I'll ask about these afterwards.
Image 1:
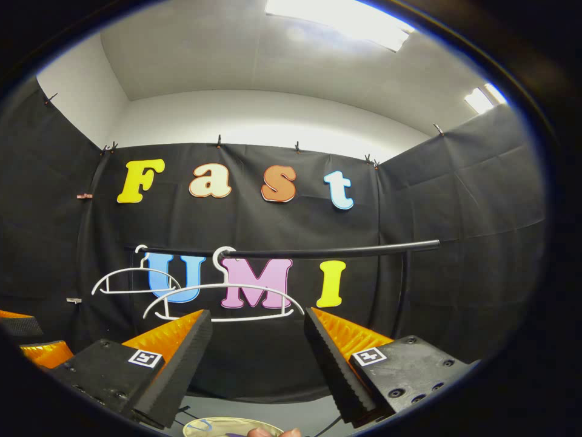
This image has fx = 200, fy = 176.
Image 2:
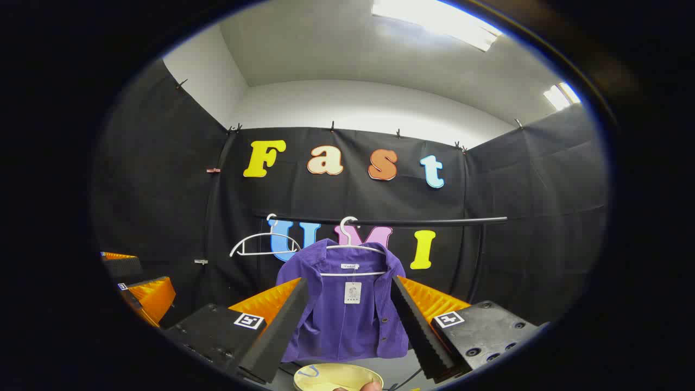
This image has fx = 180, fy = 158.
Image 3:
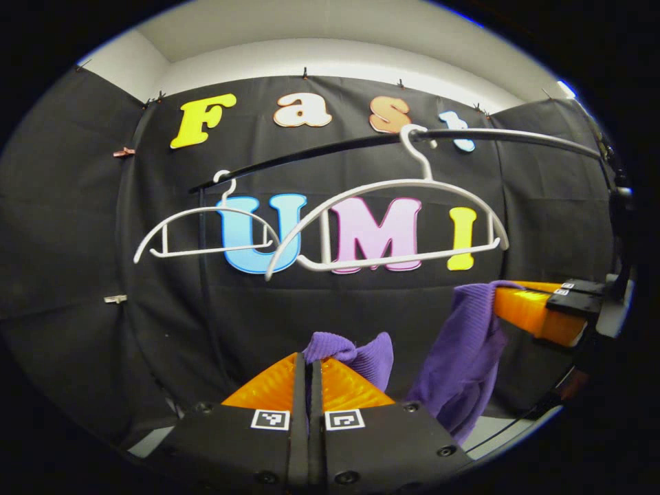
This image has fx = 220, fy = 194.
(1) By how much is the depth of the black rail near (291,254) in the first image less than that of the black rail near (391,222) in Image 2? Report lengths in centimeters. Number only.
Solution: 7.7
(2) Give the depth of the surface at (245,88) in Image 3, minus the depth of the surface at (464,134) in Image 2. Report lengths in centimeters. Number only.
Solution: -88.9
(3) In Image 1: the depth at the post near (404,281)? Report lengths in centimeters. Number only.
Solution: 24.1
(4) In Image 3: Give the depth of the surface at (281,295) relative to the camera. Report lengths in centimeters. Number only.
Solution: 73.3
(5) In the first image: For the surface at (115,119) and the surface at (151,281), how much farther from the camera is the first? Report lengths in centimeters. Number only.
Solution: 31.5
